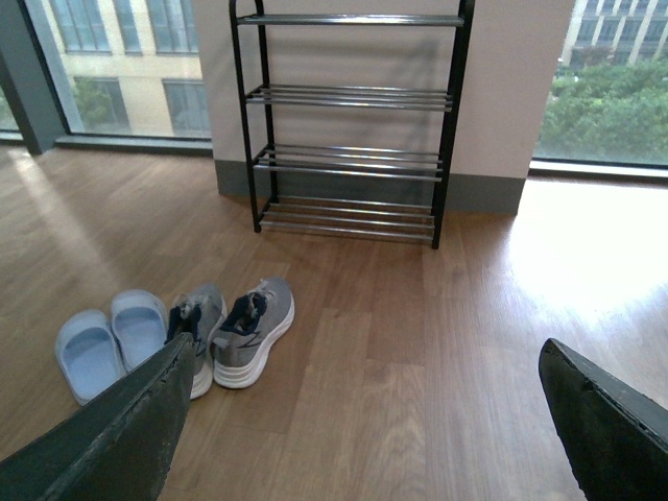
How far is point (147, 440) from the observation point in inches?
3.08

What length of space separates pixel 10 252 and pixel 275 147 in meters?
0.773

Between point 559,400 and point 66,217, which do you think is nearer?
point 559,400

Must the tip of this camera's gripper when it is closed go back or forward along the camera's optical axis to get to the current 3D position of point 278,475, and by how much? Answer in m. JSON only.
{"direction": "forward", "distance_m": 0.500}

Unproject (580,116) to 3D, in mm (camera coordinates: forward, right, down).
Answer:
(1456, 872, -492)

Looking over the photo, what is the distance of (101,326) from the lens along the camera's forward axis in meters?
0.800

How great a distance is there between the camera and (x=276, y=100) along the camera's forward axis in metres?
1.145

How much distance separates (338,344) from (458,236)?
1.771 ft

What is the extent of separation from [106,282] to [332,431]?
666 millimetres

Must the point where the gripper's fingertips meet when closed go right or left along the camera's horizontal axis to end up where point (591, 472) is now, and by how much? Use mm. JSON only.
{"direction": "right", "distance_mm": 43}

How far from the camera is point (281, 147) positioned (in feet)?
4.176

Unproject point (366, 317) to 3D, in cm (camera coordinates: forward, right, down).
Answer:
(87.6, 6.8, 13.1)

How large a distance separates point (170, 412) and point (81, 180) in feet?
5.630

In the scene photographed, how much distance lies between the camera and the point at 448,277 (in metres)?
0.994

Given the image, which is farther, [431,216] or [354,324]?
[431,216]

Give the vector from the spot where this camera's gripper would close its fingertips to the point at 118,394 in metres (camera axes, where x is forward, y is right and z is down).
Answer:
(-0.025, -0.048, 0.003)

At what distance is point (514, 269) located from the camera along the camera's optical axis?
1.019 meters

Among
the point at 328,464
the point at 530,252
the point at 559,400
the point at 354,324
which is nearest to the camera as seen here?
the point at 559,400

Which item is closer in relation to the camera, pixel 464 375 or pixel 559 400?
pixel 559 400

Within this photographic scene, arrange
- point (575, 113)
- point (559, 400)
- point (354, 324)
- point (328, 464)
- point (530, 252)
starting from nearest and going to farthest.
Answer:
point (559, 400), point (328, 464), point (354, 324), point (530, 252), point (575, 113)

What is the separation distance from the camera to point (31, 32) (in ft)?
5.349

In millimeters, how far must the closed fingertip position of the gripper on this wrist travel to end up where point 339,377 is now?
674

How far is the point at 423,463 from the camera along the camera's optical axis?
61.0cm

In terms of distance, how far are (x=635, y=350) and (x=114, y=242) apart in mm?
1248

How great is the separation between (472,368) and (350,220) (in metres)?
0.579

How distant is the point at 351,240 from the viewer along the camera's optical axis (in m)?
1.153

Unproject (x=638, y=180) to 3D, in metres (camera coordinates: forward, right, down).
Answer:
(1.444, 1.066, -0.265)
